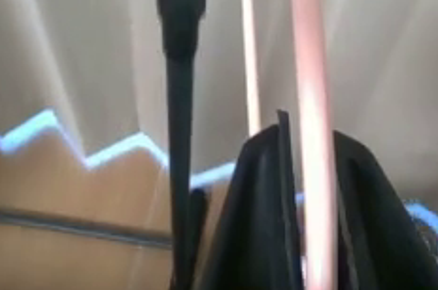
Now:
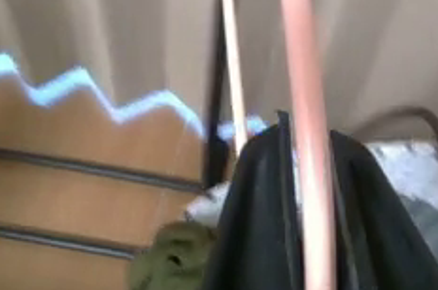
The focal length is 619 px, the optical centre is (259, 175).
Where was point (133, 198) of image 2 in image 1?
[106, 257]
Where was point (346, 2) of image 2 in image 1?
[332, 61]
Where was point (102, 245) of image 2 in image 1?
out of view
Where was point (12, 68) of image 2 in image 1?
out of view
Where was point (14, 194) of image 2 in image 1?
out of view
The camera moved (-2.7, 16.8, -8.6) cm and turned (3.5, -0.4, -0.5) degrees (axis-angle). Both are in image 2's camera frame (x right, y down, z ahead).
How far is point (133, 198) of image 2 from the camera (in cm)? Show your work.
In image 1: (106, 257)
Lens distortion: small
With the camera's turn undone = (106, 257) rotated by (-3.5, 0.4, 0.5) degrees = (108, 294)
Shift in y = 294 − 198 = 96 px
Pixels from centre = 294 − 175 = 119 px
Depth = (focal length × move down − pixels from centre × move ahead) ÷ shift = (619 × 16.8 − 119 × (-8.6)) ÷ 96 = (10399.2 − (-1023.4)) ÷ 96 = 11422.6 ÷ 96 = 119.0 cm
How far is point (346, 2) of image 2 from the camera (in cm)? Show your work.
In image 1: (332, 61)
Lens distortion: small
With the camera's turn undone = (332, 61) rotated by (-3.5, 0.4, 0.5) degrees = (337, 100)
Shift in y = 100 − 2 = 98 px
Pixels from centre = 100 − 175 = -75 px
Depth = (focal length × move down − pixels from centre × move ahead) ÷ shift = (619 × 16.8 − (-75) × (-8.6)) ÷ 98 = (10399.2 − 645) ÷ 98 = 9754.2 ÷ 98 = 99.5 cm
